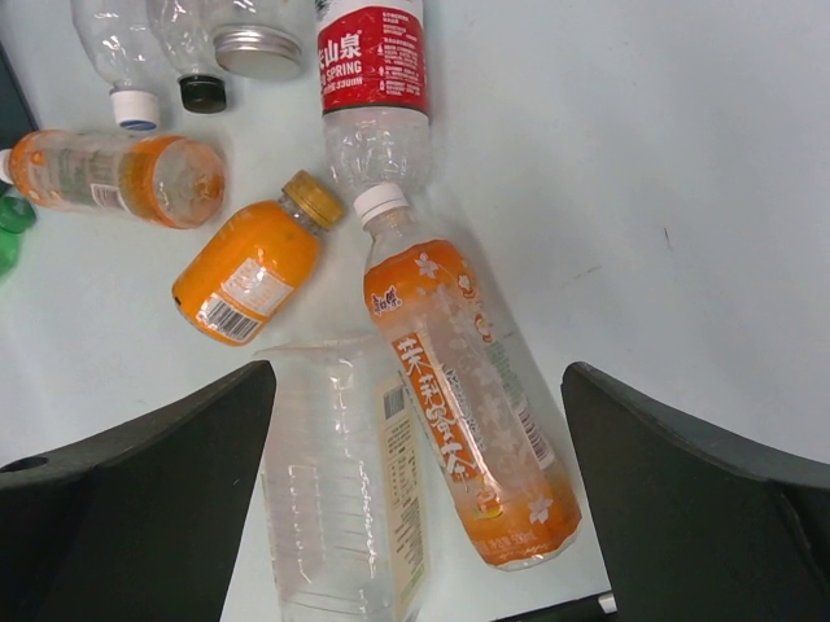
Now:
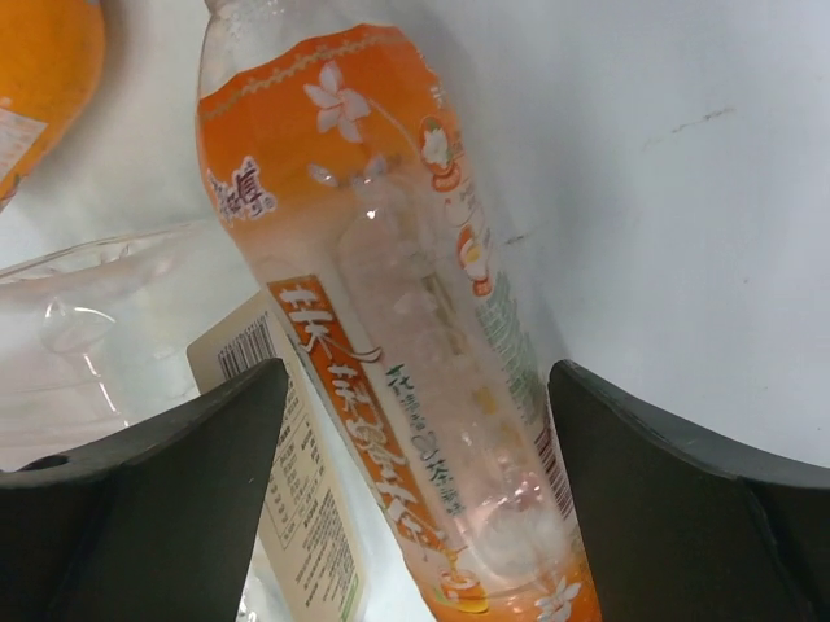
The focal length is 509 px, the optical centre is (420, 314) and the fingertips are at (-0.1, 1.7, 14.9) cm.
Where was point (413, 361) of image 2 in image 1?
[457, 369]
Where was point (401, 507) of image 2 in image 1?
[454, 458]
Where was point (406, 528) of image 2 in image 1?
[457, 474]
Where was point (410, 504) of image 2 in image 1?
[458, 452]
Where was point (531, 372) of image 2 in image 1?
[516, 385]
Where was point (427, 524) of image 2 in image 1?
[467, 462]
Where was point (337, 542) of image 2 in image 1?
[417, 531]
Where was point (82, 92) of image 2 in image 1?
[308, 274]
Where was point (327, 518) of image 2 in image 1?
[413, 513]
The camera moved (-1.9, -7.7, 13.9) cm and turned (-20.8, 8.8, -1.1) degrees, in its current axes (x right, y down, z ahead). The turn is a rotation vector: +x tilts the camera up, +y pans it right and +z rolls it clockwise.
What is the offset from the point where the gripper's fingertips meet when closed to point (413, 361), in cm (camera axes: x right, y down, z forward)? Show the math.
Match in image 1: (457, 369)
Lens distortion: small
Without the rotation = (457, 369) rotated by (20.8, -8.8, 1.1) degrees = (378, 181)
Parallax in y = 181 − 361 = -180 px
Pixels from centre = 181 − 314 = -133 px
Depth = (focal length × move down − pixels from centre × move ahead) ÷ parallax = (509 × (-7.7) − (-133) × 13.9) ÷ (-180) = (-3919.3 − (-1848.7)) ÷ (-180) = -2070.6 ÷ (-180) = 11.5 cm
Right of the camera = (x − centre x) × depth ÷ focal length = (413 − 420) × 11.5 ÷ 509 = -0.2 cm
Down from the camera = (y − centre y) × depth ÷ focal length = (361 − 314) × 11.5 ÷ 509 = 1.1 cm
From the fingertips = (right, down, depth) − fingertips = (-0.2, 1.1, 11.5) − (-0.1, 1.7, 14.9) = (-0.1, -0.6, -3.4) cm
Between the fingers? no
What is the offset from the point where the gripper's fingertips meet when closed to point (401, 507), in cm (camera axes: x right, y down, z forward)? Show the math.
Match in image 1: (454, 458)
Lens distortion: small
Without the rotation = (454, 458) rotated by (20.8, -8.8, 1.1) degrees = (374, 269)
Parallax in y = 269 − 507 = -238 px
Pixels from centre = 269 − 314 = -45 px
Depth = (focal length × move down − pixels from centre × move ahead) ÷ parallax = (509 × (-7.7) − (-45) × 13.9) ÷ (-238) = (-3919.3 − (-625.5)) ÷ (-238) = -3293.8 ÷ (-238) = 13.8 cm
Right of the camera = (x − centre x) × depth ÷ focal length = (401 − 420) × 13.8 ÷ 509 = -0.5 cm
Down from the camera = (y − centre y) × depth ÷ focal length = (507 − 314) × 13.8 ÷ 509 = 5.2 cm
From the fingertips = (right, down, depth) − fingertips = (-0.5, 5.2, 13.8) − (-0.1, 1.7, 14.9) = (-0.4, 3.5, -1.1) cm
Between the fingers? maybe
